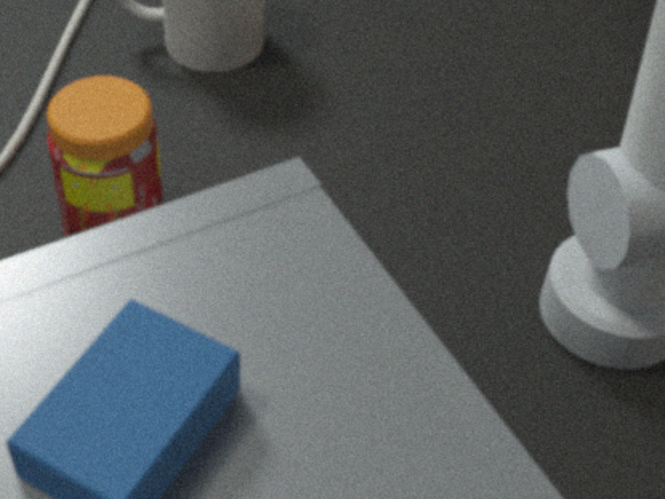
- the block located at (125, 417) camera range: 30.8 cm
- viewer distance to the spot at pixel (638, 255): 53.1 cm
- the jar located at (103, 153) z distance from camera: 55.9 cm
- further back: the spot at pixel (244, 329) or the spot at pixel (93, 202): the spot at pixel (93, 202)
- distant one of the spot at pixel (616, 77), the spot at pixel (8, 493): the spot at pixel (616, 77)
